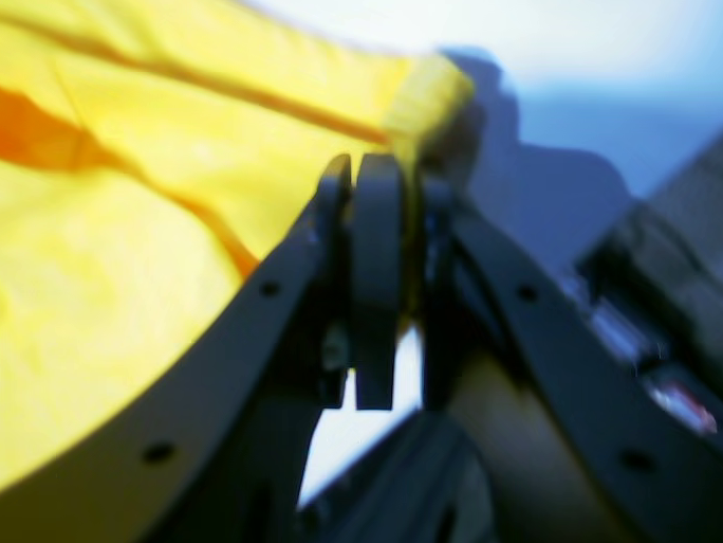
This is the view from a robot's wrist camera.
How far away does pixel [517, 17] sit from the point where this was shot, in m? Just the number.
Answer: 0.101
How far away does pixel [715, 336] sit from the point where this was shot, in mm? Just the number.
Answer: 796
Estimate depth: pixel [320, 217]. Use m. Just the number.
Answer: 0.096
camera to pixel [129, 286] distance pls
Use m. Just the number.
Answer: 0.170
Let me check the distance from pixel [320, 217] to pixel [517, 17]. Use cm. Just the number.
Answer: 5.1
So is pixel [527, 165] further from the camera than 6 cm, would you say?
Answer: Yes
